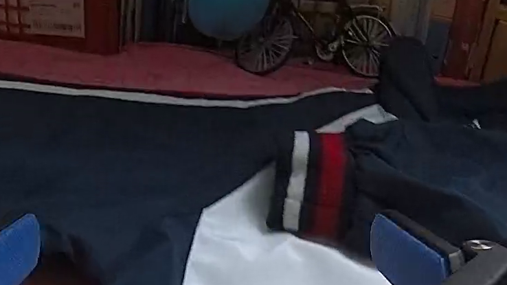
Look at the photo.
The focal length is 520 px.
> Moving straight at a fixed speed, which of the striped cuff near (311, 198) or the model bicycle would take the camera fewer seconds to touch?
The striped cuff
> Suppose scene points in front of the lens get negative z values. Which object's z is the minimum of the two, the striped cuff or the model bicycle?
The model bicycle
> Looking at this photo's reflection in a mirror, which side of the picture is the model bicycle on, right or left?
Left
